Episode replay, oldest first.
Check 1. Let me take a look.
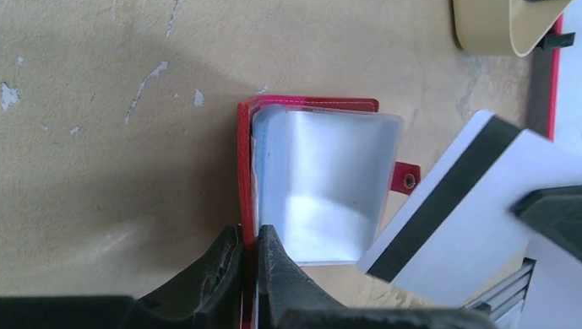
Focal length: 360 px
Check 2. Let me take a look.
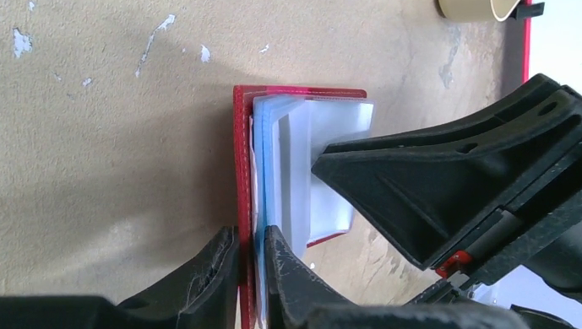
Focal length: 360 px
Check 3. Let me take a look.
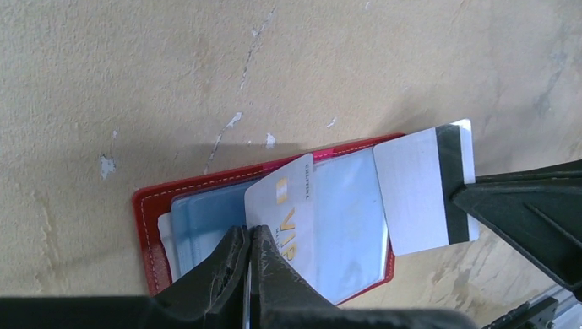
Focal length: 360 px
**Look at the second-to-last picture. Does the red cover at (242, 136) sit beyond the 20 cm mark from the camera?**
No.

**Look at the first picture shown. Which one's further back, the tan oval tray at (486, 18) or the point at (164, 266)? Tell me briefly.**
The tan oval tray at (486, 18) is the farther one.

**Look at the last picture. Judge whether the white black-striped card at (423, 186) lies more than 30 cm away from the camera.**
No.

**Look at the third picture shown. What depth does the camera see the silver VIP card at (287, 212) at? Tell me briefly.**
It's 17.1 cm away.

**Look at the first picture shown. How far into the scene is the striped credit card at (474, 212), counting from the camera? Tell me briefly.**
I'd say 15.2 cm.

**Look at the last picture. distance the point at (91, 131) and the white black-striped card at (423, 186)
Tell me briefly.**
About 17.6 cm apart.

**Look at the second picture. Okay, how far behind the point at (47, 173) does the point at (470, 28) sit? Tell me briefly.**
Something like 25.2 cm.

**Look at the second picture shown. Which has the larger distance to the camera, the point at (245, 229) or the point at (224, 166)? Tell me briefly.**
I'd go with the point at (224, 166).

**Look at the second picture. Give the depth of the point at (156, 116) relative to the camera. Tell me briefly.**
Close to 15.2 cm.

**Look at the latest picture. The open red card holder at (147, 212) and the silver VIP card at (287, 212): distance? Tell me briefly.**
Around 6.3 cm.

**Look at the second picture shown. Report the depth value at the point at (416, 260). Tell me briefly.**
18.5 cm, roughly.

